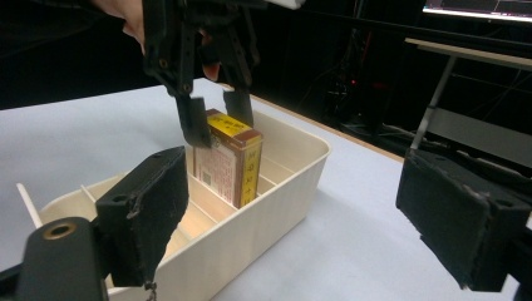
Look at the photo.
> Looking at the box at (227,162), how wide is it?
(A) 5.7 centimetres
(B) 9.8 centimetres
(A)
